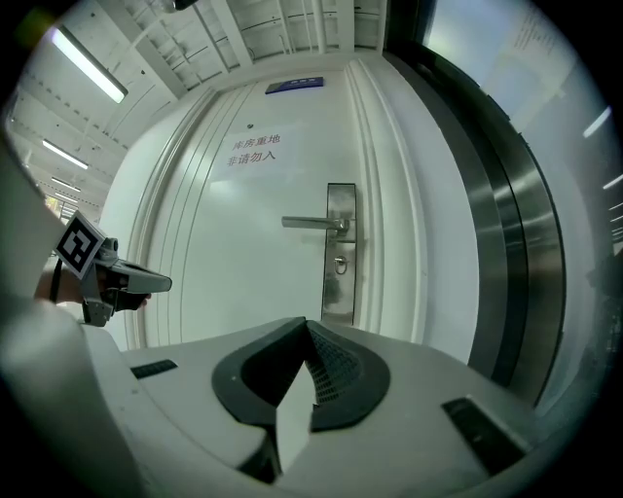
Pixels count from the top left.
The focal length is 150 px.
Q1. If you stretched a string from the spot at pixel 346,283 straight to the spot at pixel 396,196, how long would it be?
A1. In the real scene, the spot at pixel 346,283 and the spot at pixel 396,196 are separated by 222 mm, point to point.

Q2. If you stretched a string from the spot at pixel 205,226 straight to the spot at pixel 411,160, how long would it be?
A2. In the real scene, the spot at pixel 205,226 and the spot at pixel 411,160 are separated by 597 mm, point to point.

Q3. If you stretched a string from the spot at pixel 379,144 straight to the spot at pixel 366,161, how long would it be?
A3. In the real scene, the spot at pixel 379,144 and the spot at pixel 366,161 are separated by 72 mm, point to point.

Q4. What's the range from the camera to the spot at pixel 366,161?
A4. The depth of the spot at pixel 366,161 is 335 mm.

